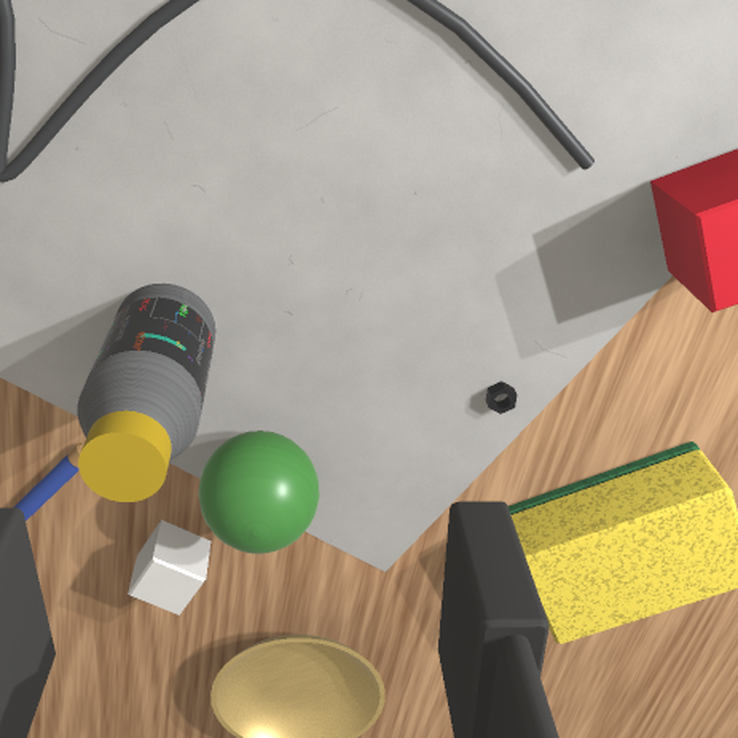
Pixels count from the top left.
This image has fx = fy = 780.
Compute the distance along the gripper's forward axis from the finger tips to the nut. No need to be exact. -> 25 cm
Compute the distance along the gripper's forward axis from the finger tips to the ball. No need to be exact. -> 20 cm
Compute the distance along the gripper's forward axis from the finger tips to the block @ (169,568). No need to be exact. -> 22 cm
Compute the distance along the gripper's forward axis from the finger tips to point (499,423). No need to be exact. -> 25 cm
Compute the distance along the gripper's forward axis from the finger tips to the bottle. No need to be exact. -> 17 cm
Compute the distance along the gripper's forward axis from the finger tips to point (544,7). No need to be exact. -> 25 cm
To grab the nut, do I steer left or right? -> right
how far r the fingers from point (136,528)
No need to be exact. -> 33 cm
